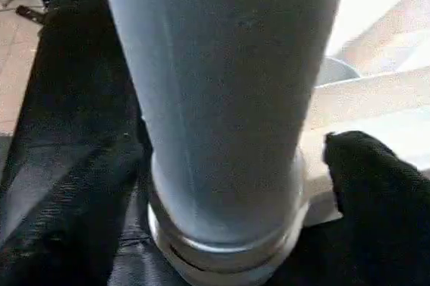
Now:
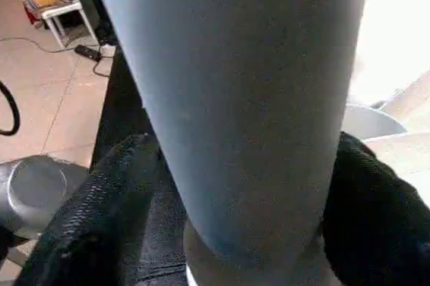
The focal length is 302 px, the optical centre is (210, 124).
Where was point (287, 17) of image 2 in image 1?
on the gripper
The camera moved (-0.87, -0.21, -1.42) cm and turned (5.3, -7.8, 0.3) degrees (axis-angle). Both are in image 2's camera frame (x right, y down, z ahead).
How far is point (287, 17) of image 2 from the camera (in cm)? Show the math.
Same point in image 1: it moves with the camera, so can't triangulate
Depth ≈ 4.4 cm
